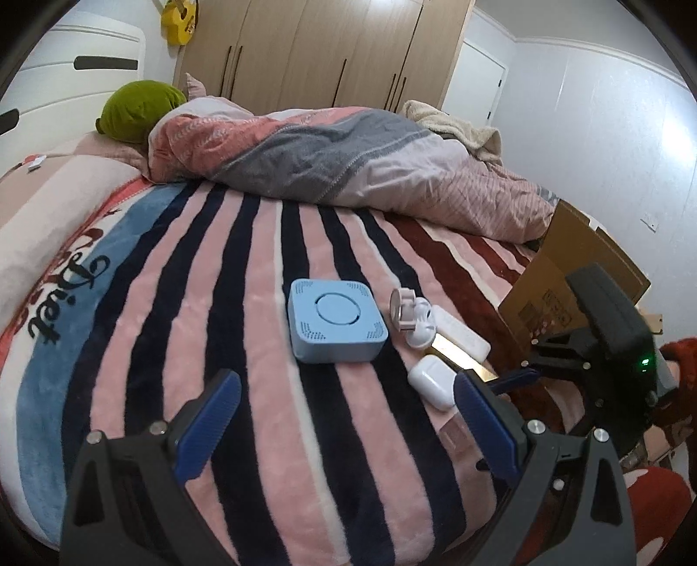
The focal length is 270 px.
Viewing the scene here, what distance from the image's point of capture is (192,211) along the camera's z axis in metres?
0.356

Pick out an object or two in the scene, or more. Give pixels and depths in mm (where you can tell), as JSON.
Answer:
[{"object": "white earbud case", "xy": [432, 380], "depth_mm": 213}, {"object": "blue square box", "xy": [334, 321], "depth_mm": 222}, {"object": "rumpled pink-and-grey duvet", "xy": [349, 157], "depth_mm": 441}, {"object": "green cushion", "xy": [137, 109]}, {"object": "striped blanket", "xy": [183, 331], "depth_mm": 198}, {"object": "pink-and-white gadget", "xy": [412, 315], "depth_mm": 249}]

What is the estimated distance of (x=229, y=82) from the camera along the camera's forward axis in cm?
131.5

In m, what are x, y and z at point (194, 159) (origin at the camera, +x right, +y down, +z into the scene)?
(-0.284, -0.252, 0.390)

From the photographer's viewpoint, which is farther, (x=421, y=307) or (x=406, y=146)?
(x=406, y=146)

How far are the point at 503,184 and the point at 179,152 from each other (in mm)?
735

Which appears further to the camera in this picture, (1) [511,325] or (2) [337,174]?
(2) [337,174]

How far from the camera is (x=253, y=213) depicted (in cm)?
39.3

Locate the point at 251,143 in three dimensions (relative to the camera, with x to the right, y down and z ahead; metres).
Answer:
(-0.172, -0.271, 0.402)

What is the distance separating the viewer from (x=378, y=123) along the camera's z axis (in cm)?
58.1

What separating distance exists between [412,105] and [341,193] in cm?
71.8

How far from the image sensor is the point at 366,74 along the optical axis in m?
1.493

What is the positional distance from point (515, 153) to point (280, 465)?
3.098 metres

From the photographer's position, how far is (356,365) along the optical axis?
226mm

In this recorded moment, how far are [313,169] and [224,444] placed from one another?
0.432m

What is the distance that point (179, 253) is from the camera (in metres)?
0.272

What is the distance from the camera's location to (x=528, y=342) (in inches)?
10.86

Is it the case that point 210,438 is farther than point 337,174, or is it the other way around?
point 337,174
